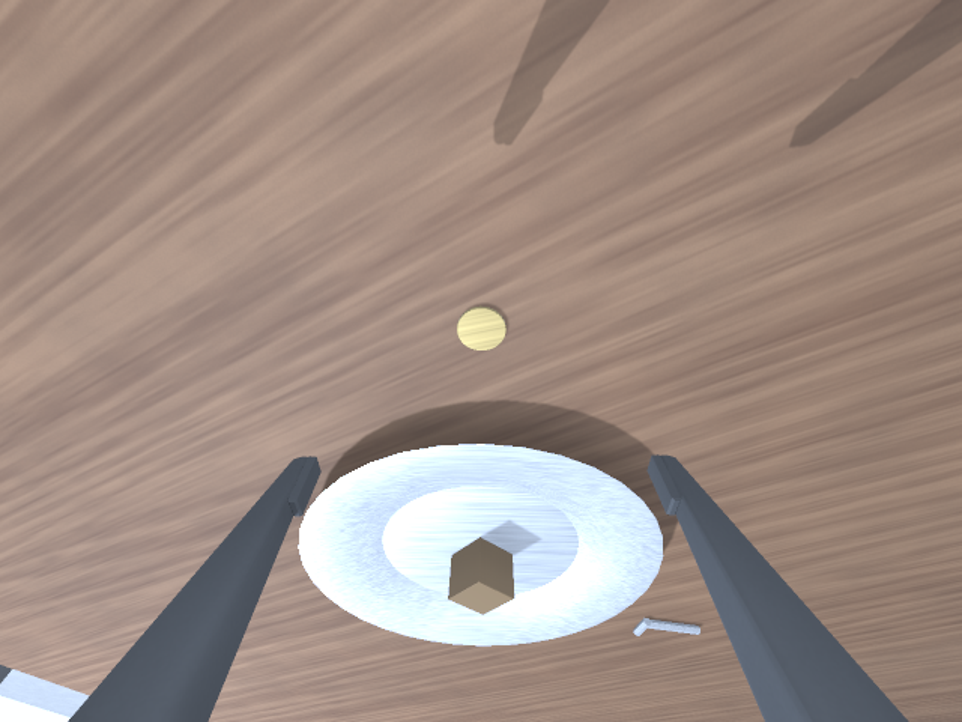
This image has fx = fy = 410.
Operator: The hex key is on the left or the right of the end effector?
Robot: right
Operator: Please say distance from gripper finger tip until the cube. (in cm) Digits only.
Robot: 16.3
Operator: Relative to the TCP, is the spot at (14,56) off to the right? (yes/no)
Robot: No.
Operator: How far would the fingers have to move in a straight line to touch the plate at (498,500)? (in cm) Digits only.
Robot: 14.0
Operator: Between the spot at (408,558) and the coin, which lies closer to the gripper fingers?
Robot: coin
Operator: Compute the lateral displacement of the spot at (831,89) from the center of the fingertips. (in cm)
Robot: right by 10.7
